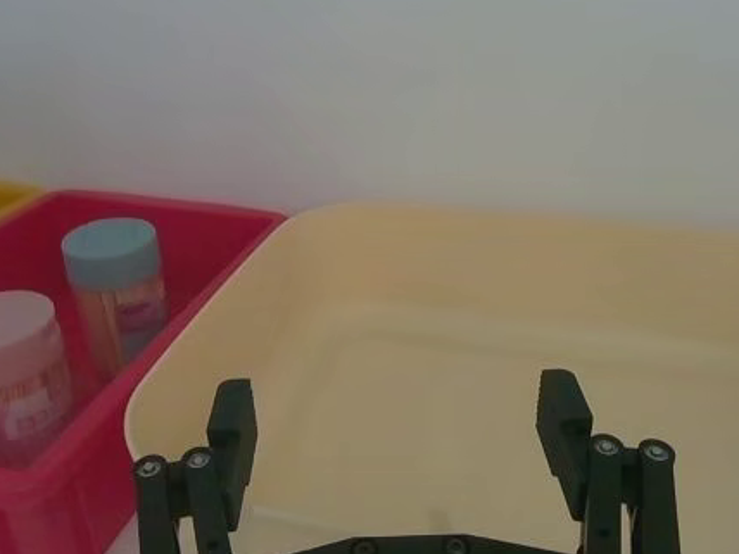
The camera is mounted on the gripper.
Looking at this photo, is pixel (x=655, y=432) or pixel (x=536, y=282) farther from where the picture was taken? Pixel (x=536, y=282)
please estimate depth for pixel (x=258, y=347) About 36.5 cm
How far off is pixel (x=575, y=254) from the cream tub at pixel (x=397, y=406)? About 13.5 cm
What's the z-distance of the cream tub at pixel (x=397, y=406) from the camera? About 37.4 cm
